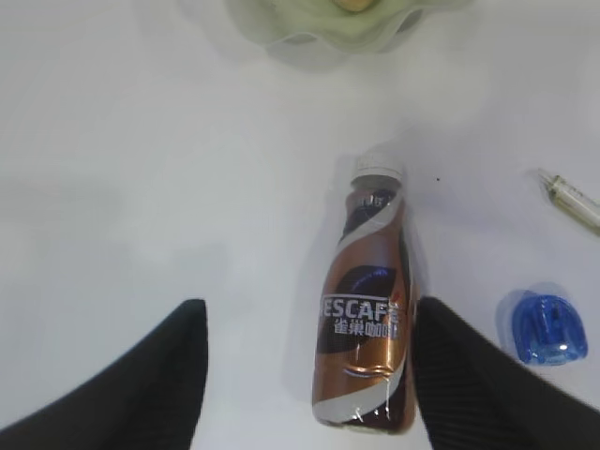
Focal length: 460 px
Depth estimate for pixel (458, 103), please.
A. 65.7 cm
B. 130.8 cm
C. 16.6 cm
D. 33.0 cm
D
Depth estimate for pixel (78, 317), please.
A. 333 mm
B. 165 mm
A
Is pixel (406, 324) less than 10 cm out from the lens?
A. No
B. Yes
A
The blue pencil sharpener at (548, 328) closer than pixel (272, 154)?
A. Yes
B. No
A
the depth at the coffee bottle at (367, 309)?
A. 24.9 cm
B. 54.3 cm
A
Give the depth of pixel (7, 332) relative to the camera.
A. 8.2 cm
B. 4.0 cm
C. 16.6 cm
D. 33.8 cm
D
